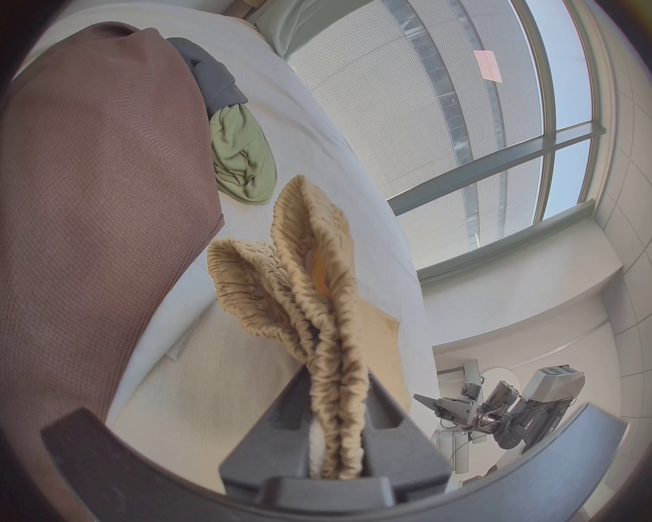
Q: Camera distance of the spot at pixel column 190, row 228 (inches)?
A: Somewhere near 4.7in.
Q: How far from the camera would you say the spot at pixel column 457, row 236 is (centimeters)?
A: The depth is 164.3cm.
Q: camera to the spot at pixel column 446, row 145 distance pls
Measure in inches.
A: About 41.6in.
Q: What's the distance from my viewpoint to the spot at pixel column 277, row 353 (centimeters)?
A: Depth: 16.9cm.
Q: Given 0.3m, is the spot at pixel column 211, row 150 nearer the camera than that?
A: Yes
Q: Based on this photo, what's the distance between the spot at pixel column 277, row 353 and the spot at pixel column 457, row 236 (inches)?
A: Close to 81.5in.
